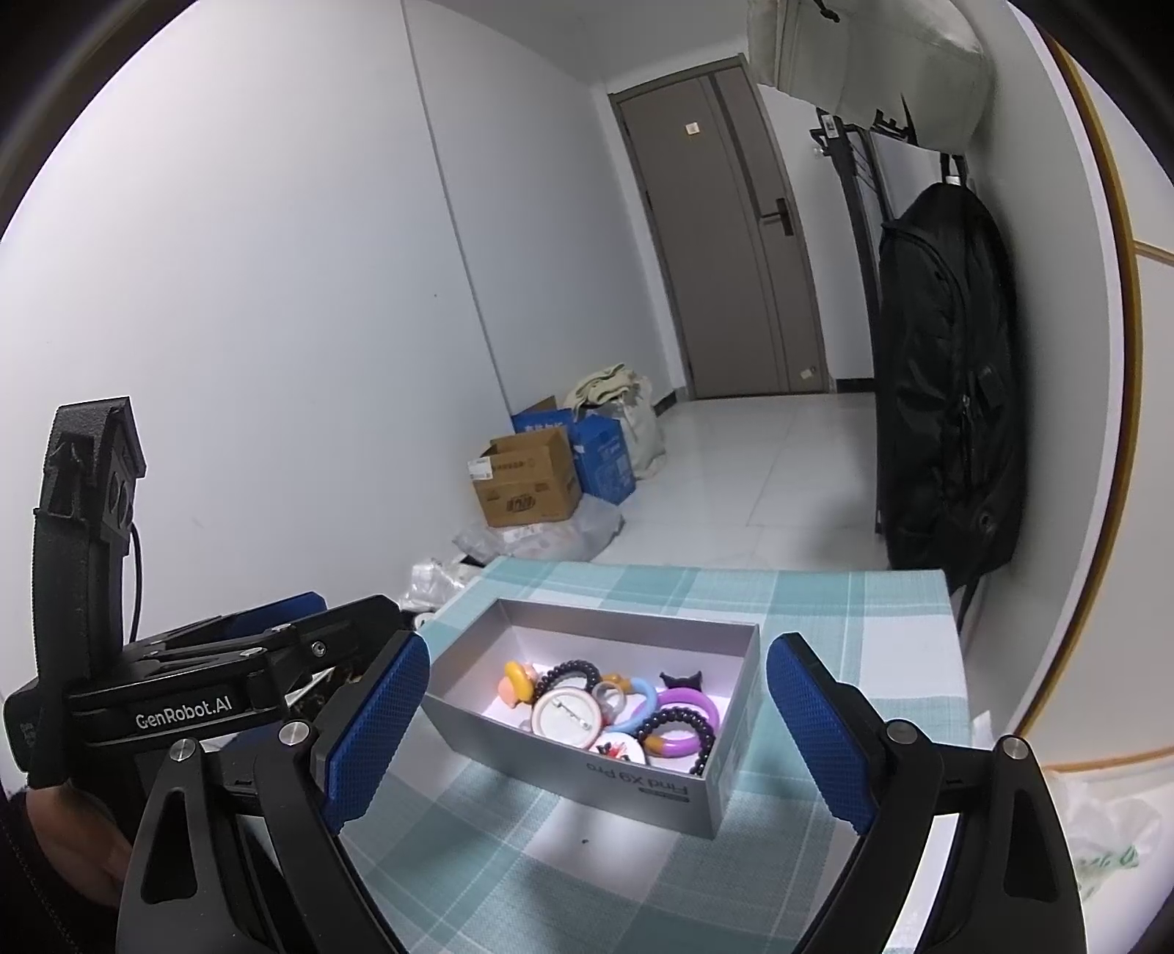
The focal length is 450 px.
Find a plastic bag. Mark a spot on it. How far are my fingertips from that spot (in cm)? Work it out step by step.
Where the fingertips would meet: at (604, 633), depth ≈ 12.9 cm
Plastic bag: at (580, 538), depth ≈ 122.4 cm
Forward = object depth - fingertip depth = 122.4 - 12.9 = 109.5 cm
Right of the fingertips ≈ -5.6 cm
Down from the fingertips ≈ 4.2 cm
Distance = √(forward² + right² + down²) = √(109.5² + (-5.6)² + 4.2²) = 109.7 cm
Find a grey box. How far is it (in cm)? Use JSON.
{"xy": [540, 634], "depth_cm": 30.5}
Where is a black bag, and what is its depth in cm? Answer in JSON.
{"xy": [952, 435], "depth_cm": 33.3}
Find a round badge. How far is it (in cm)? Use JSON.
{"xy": [569, 717], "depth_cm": 23.8}
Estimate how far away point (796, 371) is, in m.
2.225
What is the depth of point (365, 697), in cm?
7.5
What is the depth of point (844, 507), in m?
1.173
